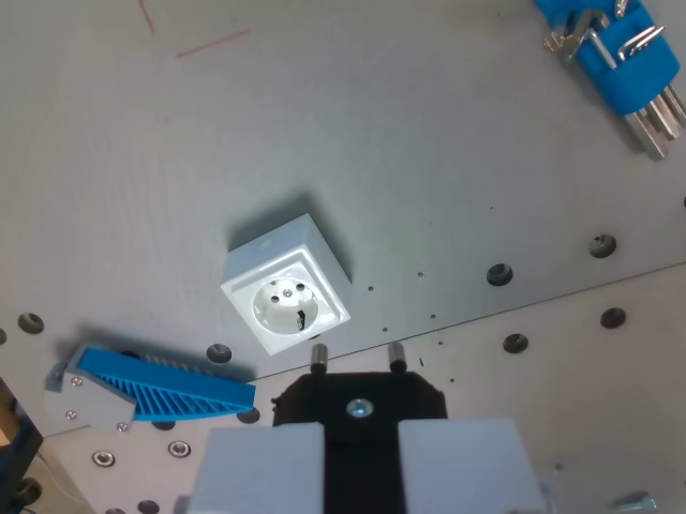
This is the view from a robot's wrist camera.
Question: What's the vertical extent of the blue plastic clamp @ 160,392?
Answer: About 3.4 centimetres

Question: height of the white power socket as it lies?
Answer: About 5.1 centimetres

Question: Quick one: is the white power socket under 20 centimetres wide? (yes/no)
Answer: Yes

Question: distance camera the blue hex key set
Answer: About 36.0 centimetres

